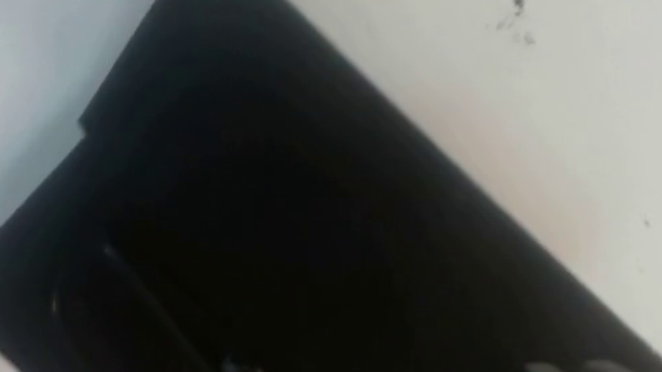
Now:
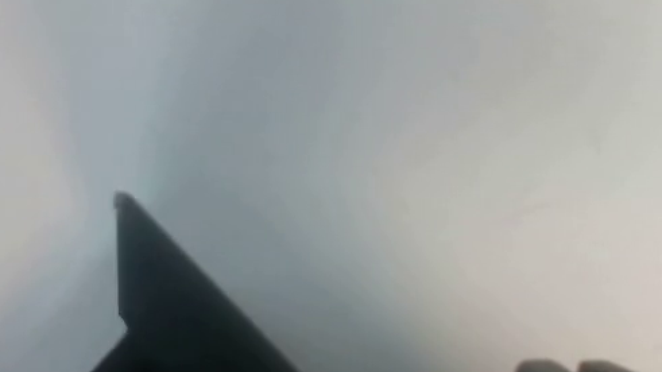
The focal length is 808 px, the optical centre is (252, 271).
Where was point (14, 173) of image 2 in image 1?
out of view
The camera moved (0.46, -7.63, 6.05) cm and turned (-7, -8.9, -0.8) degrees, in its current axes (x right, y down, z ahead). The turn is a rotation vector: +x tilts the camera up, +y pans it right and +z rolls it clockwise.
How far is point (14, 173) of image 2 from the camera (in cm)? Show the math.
In image 1: out of view, so can't triangulate
Depth ≈ 21.8 cm
